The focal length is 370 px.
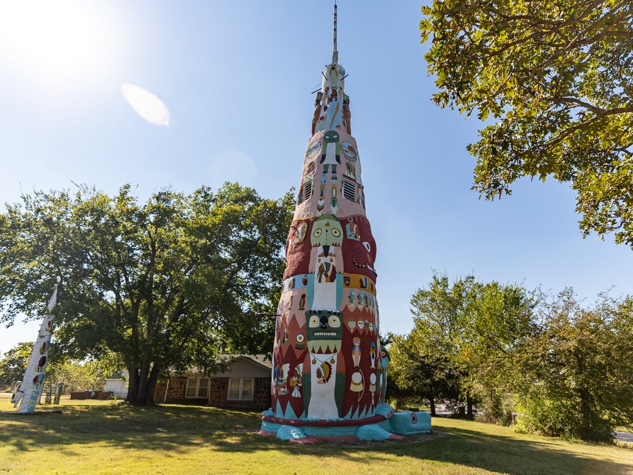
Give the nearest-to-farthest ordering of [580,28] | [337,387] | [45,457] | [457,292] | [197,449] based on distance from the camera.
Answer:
[580,28]
[45,457]
[197,449]
[337,387]
[457,292]

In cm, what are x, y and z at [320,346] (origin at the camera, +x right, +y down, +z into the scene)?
(19, 408, 1366)

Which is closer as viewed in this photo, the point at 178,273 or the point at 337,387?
the point at 337,387

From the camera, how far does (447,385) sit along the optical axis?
30384mm

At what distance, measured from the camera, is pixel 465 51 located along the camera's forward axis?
582cm

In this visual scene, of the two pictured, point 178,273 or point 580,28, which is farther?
point 178,273

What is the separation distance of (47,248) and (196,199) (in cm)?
933

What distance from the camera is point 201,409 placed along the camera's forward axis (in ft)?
79.9

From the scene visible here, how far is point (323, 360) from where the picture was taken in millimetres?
13571

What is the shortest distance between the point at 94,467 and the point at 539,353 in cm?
1856

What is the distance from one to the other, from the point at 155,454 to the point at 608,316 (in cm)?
1950

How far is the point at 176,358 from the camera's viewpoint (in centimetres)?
2222

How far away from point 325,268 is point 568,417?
14326 millimetres

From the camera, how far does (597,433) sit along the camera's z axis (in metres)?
16.6

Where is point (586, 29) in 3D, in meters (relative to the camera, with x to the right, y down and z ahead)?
(3.80, -2.91, 5.21)

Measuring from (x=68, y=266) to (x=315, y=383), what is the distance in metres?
17.0

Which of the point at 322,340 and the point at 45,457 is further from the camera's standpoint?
the point at 322,340

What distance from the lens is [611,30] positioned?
530 cm

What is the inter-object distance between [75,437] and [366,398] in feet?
32.4

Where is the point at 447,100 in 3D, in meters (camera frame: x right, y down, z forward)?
(2.17, -2.25, 6.18)

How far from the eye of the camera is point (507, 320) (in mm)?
24674

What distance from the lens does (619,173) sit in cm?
702

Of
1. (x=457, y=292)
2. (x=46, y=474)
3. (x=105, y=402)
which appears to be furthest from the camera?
(x=457, y=292)
